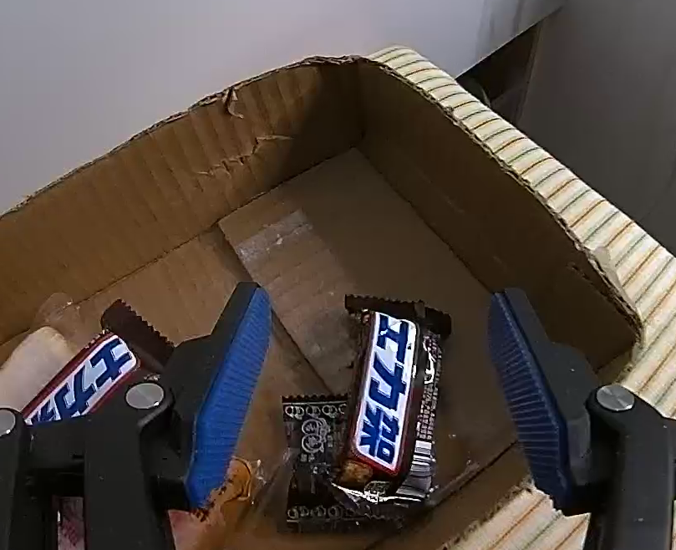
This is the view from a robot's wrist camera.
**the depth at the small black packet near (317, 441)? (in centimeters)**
About 18.1 cm from the camera.

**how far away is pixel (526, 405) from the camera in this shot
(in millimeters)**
Pixel (526, 405) sits about 90 mm away.

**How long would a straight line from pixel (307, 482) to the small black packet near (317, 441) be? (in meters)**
Just about 0.016 m.

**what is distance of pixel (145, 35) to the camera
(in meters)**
About 0.227 m.

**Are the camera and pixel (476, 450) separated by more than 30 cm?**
No

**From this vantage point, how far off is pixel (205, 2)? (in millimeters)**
I'd estimate 236 mm.

